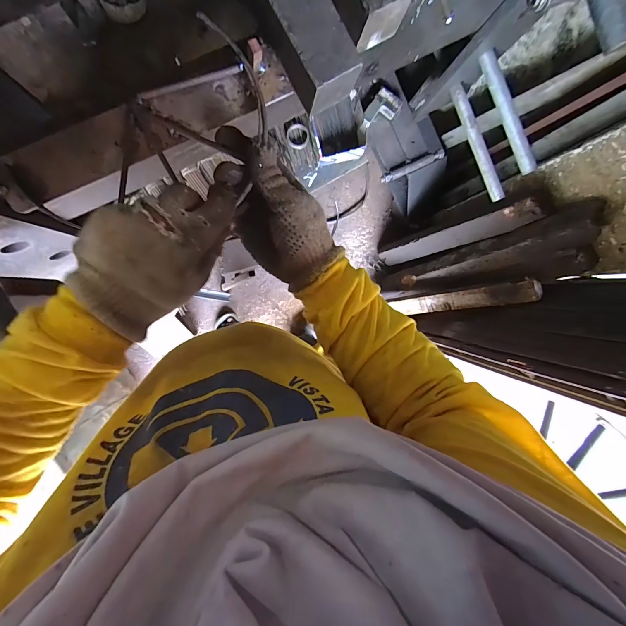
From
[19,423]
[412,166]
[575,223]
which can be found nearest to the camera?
[19,423]

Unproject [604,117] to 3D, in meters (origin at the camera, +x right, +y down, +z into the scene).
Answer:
(0.594, -0.399, 0.657)

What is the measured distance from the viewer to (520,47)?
82.1 cm

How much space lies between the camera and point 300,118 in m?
0.843

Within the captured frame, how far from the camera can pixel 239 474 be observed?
16.6cm

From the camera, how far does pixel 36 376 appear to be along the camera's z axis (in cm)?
22.9

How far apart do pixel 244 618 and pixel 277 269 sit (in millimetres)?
268

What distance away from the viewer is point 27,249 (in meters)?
0.426

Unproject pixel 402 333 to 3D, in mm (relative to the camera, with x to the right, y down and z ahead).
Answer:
(91, 21, 329)

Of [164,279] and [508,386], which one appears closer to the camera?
[164,279]

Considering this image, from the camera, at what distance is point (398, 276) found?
1265 mm

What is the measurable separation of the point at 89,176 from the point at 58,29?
1334 millimetres

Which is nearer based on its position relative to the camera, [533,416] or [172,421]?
[172,421]

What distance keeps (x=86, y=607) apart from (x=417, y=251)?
113.2 centimetres

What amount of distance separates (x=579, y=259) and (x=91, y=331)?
3.218 ft

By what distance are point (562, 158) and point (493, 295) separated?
1.163 ft

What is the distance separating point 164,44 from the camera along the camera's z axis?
1221 millimetres

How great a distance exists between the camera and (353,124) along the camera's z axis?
0.873 metres

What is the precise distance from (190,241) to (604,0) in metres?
0.582

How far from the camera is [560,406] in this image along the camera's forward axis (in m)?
1.017

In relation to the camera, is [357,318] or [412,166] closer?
[357,318]

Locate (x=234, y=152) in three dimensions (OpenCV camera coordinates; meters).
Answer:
(-0.074, -0.152, 0.307)

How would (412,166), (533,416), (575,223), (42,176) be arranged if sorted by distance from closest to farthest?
(42,176), (575,223), (412,166), (533,416)
